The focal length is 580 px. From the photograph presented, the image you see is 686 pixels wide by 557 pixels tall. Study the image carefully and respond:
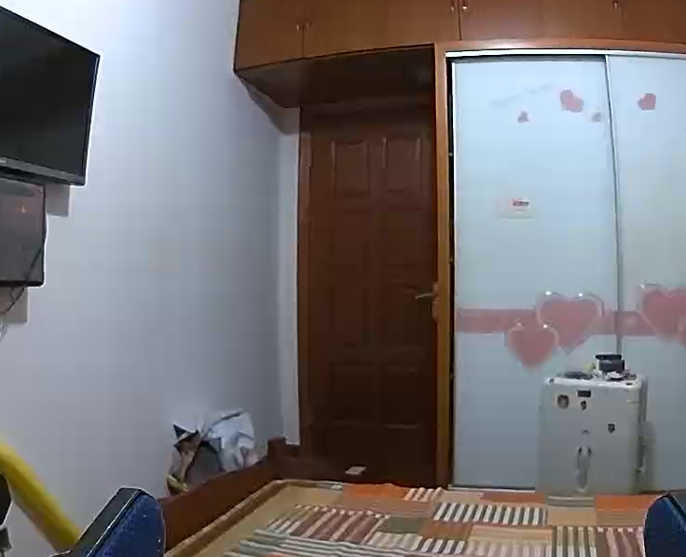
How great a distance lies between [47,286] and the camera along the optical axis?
1612 millimetres

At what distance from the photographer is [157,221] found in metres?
2.188

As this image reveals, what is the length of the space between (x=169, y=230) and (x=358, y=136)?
1379 millimetres

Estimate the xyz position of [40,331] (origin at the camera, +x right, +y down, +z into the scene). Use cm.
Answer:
(-92.0, 13.6, 157.2)

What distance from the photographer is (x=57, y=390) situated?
1.622 meters

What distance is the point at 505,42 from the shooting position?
7.675ft

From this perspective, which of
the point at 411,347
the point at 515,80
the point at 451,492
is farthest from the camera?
the point at 411,347

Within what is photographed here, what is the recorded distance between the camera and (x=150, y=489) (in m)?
2.040

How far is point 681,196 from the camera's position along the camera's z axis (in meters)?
2.093

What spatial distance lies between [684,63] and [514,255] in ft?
3.924

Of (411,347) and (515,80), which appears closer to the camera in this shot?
(515,80)

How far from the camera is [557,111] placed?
2.297 m

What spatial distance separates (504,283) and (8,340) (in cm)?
186.7

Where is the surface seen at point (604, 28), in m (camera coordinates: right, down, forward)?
(1.119, -1.145, 2.203)

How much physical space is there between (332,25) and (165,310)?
1531mm

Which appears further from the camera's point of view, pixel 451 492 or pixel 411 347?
pixel 411 347

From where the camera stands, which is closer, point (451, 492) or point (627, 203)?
point (451, 492)

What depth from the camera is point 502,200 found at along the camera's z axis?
2362mm

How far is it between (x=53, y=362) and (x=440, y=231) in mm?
1590

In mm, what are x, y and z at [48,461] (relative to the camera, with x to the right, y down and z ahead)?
(-918, 530, 1539)

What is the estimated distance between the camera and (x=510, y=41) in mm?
2334

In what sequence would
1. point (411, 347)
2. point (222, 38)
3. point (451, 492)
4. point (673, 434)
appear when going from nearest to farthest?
1. point (451, 492)
2. point (673, 434)
3. point (222, 38)
4. point (411, 347)

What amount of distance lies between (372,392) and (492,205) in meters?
1.280
